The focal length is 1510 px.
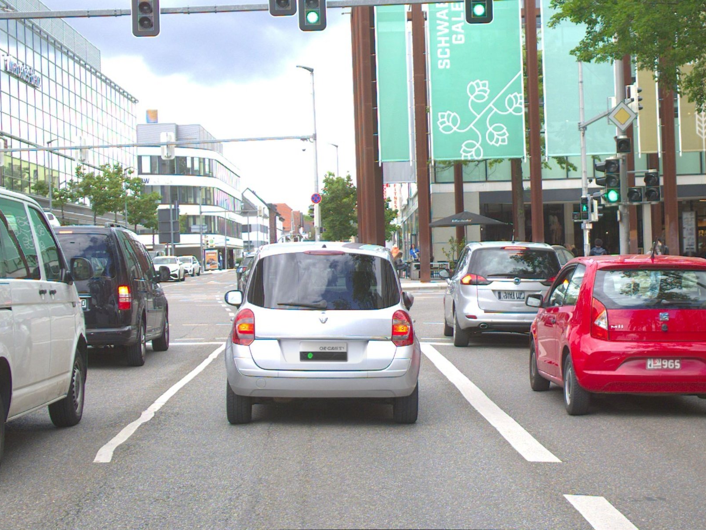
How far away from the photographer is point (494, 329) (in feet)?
78.4

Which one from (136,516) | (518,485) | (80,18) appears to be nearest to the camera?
(136,516)

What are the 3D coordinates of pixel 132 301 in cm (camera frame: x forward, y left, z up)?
(1913, 279, -46)

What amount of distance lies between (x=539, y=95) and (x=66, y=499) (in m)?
53.4

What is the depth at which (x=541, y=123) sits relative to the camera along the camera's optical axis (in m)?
61.5

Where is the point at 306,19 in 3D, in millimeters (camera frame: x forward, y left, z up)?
(27703, 857, 4459)

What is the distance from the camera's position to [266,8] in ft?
92.0

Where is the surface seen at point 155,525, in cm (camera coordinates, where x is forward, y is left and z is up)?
(846, 110, -144)

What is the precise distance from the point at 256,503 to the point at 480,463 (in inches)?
86.7

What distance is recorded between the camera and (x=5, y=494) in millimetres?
9464

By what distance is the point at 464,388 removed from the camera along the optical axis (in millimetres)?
16582

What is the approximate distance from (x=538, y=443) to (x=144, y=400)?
194 inches

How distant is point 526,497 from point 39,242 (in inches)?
168

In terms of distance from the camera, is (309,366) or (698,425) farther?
(698,425)

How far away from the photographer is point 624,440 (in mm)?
12177

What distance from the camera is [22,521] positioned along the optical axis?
27.4ft

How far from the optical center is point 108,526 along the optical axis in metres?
8.24

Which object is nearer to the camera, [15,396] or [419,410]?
[15,396]

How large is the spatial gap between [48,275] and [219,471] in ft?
6.79

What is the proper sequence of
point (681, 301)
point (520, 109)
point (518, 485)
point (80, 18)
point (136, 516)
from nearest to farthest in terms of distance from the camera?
1. point (136, 516)
2. point (518, 485)
3. point (681, 301)
4. point (80, 18)
5. point (520, 109)

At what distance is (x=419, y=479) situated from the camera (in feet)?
33.0

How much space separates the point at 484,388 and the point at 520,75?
42451 millimetres

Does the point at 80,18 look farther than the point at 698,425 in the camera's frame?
Yes
